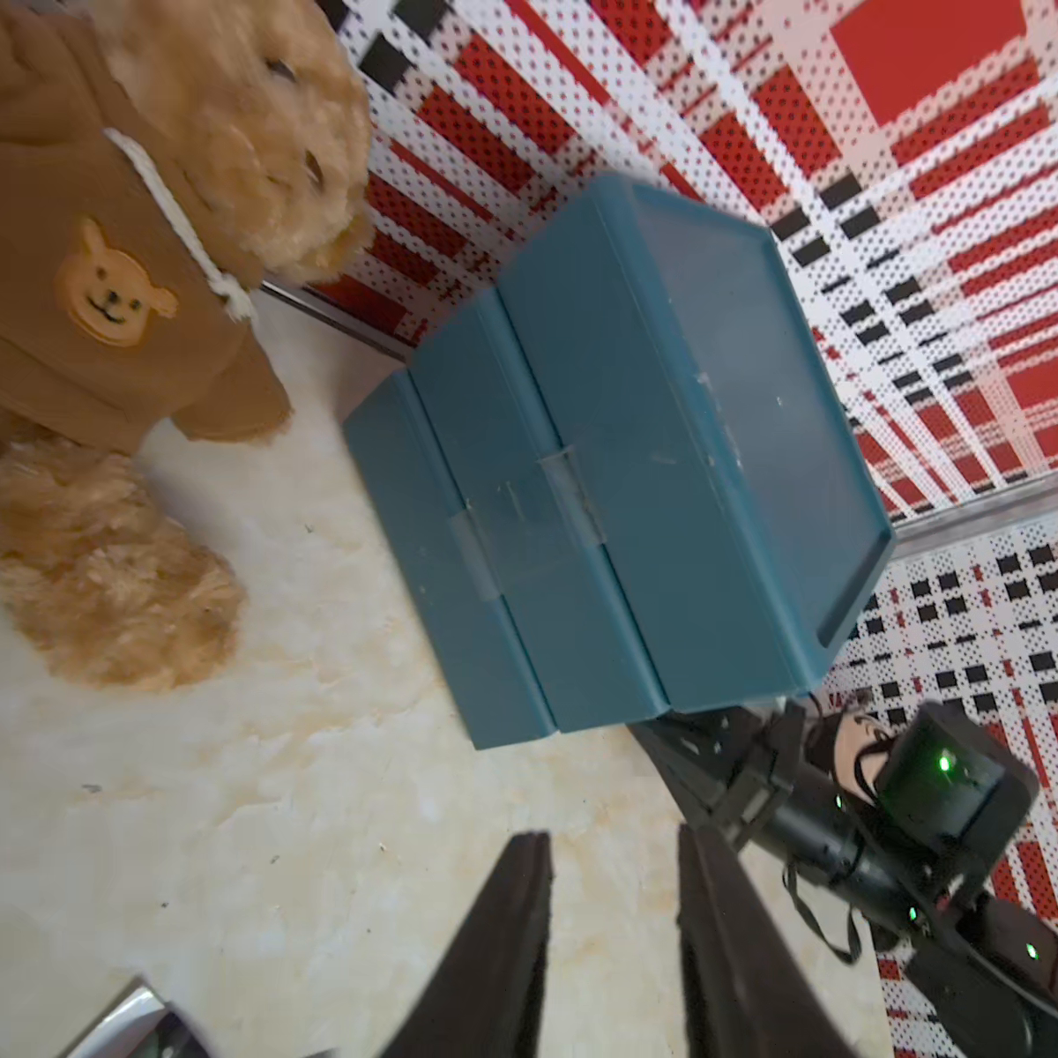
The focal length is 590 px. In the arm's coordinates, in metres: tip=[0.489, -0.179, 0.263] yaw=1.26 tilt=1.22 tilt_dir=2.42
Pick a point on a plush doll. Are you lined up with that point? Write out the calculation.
Plush doll: pixel (35, 189)
Where the gripper would land if lowered straight down: (155, 896)
Error right in the picture ≈ -0.126 m
Error up in the picture ≈ 0.179 m
Picture right, in the arm's axes = (cos(yaw), sin(yaw)) = (cos(1.26), sin(1.26)) = (0.306, 0.952)
Picture up, in the arm's axes = (-sin(yaw), cos(yaw)) = (-0.952, 0.306)
Move = error right × picture right + error up × picture up = -0.126 × (0.306, 0.952) + 0.179 × (-0.952, 0.306) = (-0.209, -0.065) m
Target = tip + move = (0.489, -0.179) + (-0.209, -0.065) = (0.280, -0.244) m
Distance to move = √((-0.209)² + (-0.065)²) = 0.219 m
Lined up (within 0.02 m)? 0.219 ≥ 0.02, so no
